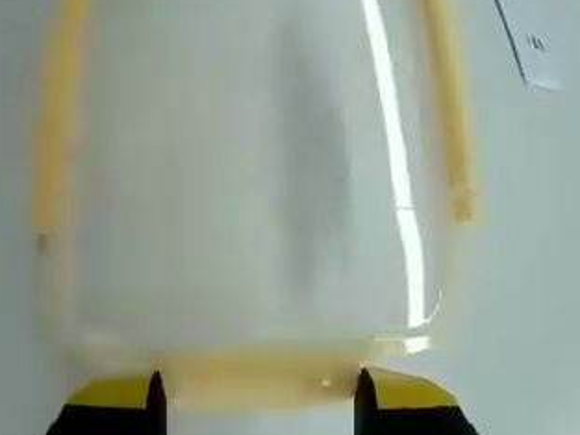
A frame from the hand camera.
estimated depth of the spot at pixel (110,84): 19.0 cm
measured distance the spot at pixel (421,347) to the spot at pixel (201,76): 20.2 cm
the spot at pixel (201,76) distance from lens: 20.1 cm
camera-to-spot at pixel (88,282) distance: 17.6 cm
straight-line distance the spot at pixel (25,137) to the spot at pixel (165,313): 11.9 cm
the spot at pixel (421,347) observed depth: 21.9 cm
